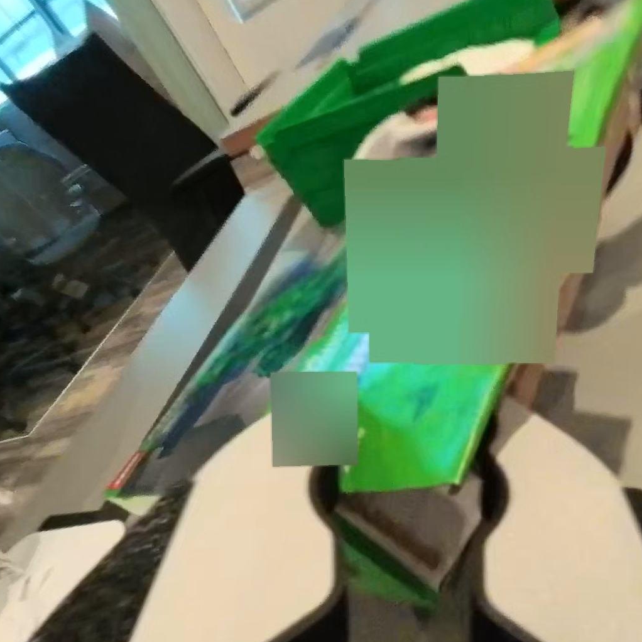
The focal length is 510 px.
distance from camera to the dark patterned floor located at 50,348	11.0 feet
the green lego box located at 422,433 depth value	0.3 feet
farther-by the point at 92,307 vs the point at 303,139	10.1 feet
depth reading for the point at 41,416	9.1 feet
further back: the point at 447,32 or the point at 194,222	the point at 194,222
